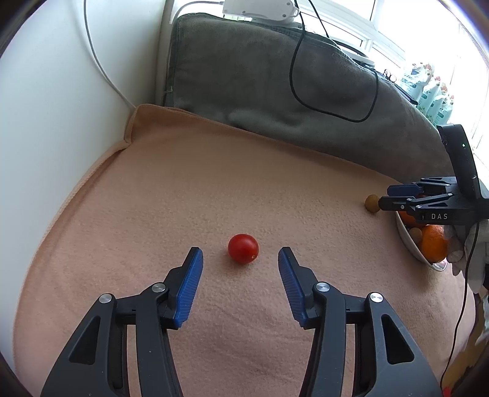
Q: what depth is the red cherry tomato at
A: about 139 millimetres
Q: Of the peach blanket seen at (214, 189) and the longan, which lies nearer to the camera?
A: the peach blanket
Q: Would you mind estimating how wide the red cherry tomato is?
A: about 25 millimetres
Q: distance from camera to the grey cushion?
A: about 238 millimetres
